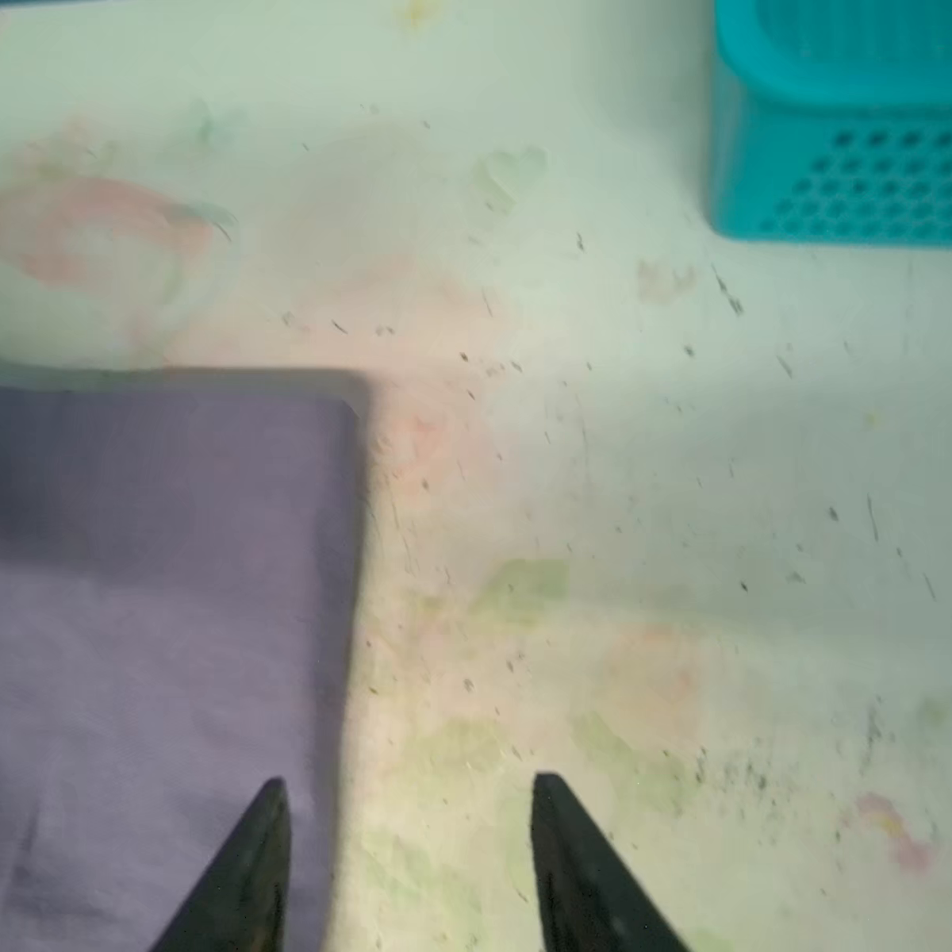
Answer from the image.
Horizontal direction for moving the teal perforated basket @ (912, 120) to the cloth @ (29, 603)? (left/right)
left
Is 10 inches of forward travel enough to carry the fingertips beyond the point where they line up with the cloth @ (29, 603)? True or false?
true
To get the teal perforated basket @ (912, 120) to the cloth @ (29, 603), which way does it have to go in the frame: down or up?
down
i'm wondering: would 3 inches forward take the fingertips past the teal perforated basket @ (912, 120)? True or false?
false
